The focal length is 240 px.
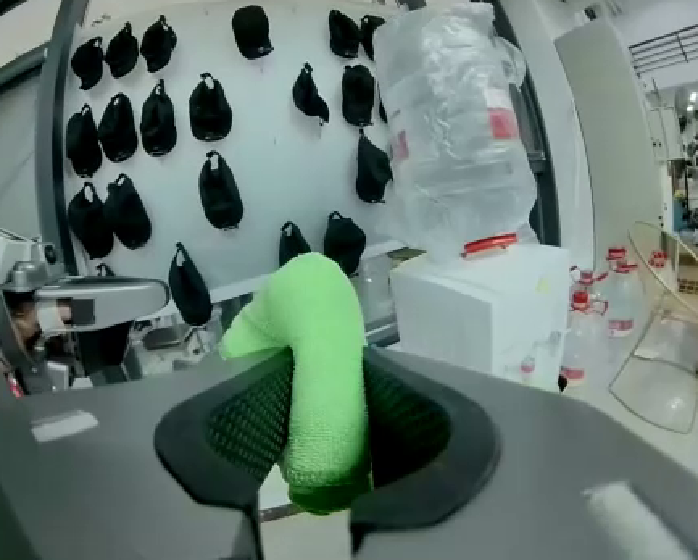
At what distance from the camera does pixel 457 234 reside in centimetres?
41.2

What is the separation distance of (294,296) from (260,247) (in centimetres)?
80.6

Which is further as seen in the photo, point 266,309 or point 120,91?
point 120,91

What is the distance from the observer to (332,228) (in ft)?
2.85

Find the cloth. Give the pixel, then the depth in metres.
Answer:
(311, 365), 0.094 metres

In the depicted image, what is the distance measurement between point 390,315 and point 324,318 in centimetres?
115.1

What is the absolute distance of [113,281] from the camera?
0.15 meters

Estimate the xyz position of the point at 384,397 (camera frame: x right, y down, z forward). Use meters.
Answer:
(0.014, 0.047, 0.095)

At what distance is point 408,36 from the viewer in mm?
305

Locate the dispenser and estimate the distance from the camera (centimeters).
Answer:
(487, 304), 33.1 centimeters

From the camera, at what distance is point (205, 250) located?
771 millimetres

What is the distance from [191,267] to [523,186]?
94.0 cm

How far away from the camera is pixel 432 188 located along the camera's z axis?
0.39 meters

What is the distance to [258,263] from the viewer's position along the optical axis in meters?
0.85

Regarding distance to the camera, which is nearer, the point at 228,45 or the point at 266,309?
the point at 266,309

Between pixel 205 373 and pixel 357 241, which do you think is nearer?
pixel 205 373

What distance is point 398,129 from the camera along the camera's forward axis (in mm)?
407

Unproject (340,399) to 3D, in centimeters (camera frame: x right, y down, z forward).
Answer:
(-0.3, 4.9, 9.7)

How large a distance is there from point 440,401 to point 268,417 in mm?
63
